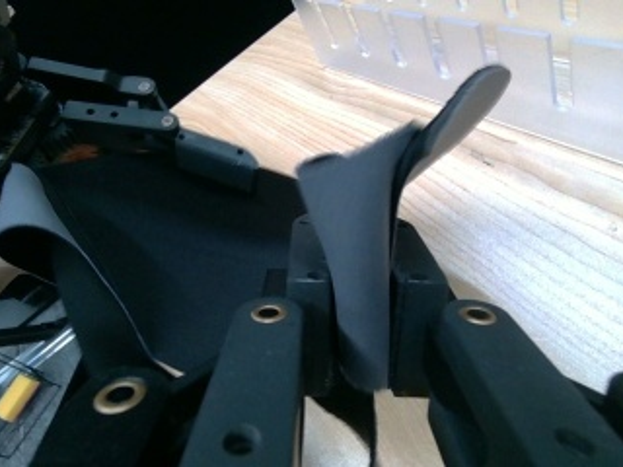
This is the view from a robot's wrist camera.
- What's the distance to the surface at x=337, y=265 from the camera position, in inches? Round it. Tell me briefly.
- The surface at x=337, y=265 sits 3 inches from the camera.
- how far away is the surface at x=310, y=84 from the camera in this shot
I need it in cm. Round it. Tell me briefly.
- From the lens, the surface at x=310, y=84 is about 38 centimetres away.
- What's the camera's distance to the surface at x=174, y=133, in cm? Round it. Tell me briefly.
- Seen from the camera, the surface at x=174, y=133 lies at a depth of 18 centimetres.
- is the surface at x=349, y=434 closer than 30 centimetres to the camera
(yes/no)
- yes
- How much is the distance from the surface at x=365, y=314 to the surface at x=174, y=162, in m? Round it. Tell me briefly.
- The surface at x=174, y=162 lies at a distance from the surface at x=365, y=314 of about 0.14 metres.
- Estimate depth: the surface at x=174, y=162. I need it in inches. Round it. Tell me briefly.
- The surface at x=174, y=162 appears at a camera distance of 7 inches.
